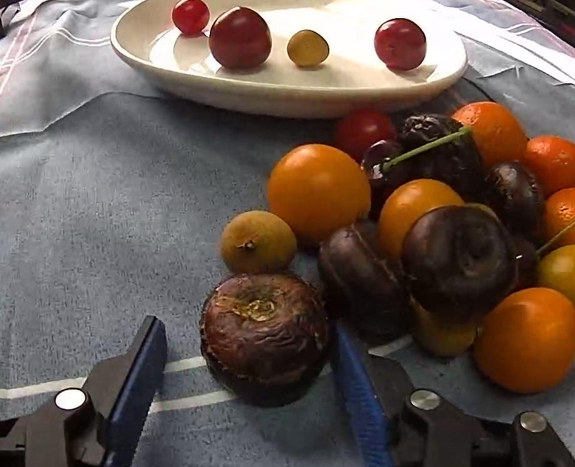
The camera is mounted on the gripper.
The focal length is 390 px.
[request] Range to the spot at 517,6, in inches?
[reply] Roughly 36.0 in from the viewpoint.
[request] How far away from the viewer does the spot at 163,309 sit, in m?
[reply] Close to 0.129 m.
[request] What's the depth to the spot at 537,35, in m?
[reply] It's roughly 0.405 m from the lens.
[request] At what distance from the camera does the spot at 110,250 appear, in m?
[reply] Estimated at 0.143 m.
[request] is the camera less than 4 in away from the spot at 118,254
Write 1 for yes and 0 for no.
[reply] 0
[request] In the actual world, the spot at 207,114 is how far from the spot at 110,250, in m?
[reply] Just about 0.095 m.
